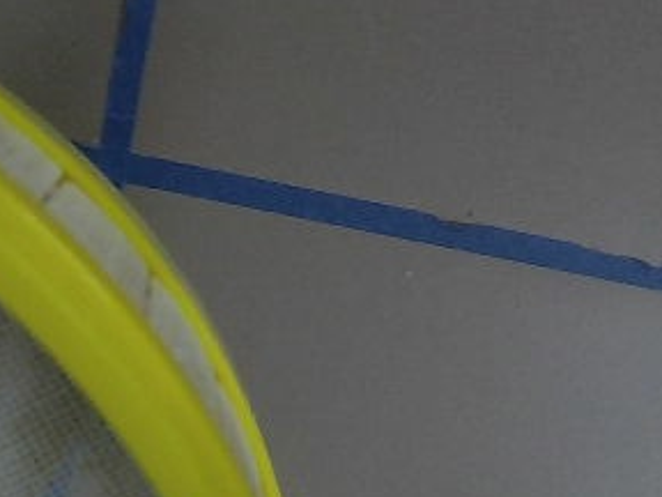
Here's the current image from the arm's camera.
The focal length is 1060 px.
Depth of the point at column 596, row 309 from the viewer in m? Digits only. 0.37
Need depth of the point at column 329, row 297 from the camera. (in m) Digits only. 0.36
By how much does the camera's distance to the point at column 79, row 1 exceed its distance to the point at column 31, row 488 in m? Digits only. 0.19
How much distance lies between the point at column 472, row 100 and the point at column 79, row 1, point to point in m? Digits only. 0.13
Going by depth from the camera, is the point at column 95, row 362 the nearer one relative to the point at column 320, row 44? Yes.
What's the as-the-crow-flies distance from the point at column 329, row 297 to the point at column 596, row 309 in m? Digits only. 0.09
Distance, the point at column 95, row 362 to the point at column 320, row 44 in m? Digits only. 0.25
